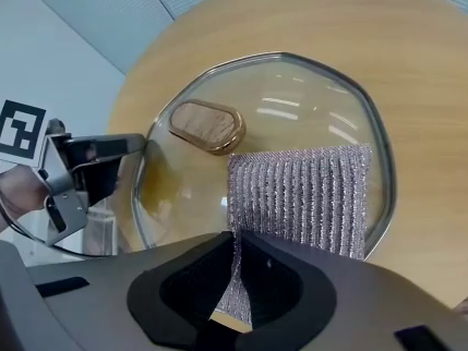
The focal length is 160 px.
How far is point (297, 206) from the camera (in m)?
0.10
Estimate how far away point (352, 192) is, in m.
0.09
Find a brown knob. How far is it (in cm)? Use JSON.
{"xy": [206, 124], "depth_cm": 11.1}
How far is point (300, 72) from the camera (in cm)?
18.1
